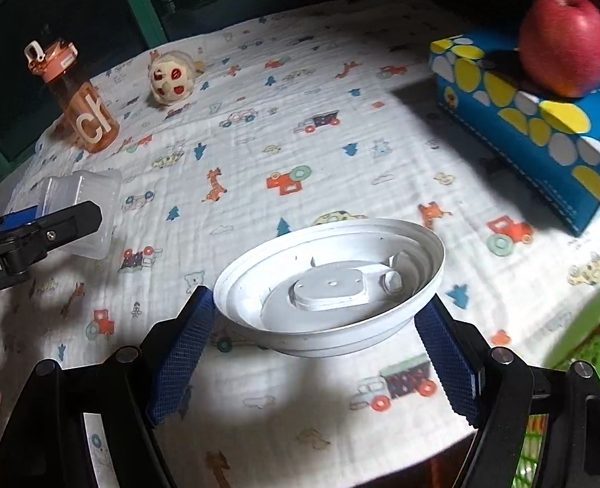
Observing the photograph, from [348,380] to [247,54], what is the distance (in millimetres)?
572

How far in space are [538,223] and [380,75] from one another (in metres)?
0.289

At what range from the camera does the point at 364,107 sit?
1.114ft

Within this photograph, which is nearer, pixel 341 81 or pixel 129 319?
pixel 129 319

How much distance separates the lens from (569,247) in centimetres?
18.4

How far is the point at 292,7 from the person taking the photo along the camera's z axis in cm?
56.6

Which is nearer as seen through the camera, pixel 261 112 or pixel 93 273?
pixel 93 273

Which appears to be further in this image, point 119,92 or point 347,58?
point 119,92

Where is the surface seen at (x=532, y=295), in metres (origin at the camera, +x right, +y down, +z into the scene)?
(0.164, 0.042, 0.178)

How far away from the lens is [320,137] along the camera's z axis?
12.91 inches

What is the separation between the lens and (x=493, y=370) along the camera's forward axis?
68 millimetres

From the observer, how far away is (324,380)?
0.638 ft

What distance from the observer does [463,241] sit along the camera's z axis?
0.220 meters

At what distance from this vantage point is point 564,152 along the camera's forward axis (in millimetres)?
158

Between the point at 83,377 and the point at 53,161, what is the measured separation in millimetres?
670

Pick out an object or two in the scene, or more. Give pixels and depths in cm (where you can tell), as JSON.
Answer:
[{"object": "clear plastic container", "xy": [81, 190]}, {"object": "white cup lid", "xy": [330, 286]}, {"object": "blue box", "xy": [551, 135], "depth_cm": 16.4}]

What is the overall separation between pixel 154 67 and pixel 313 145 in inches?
12.58

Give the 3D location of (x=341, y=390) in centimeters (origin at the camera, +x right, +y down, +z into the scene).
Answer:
(2.6, 9.6, 18.8)
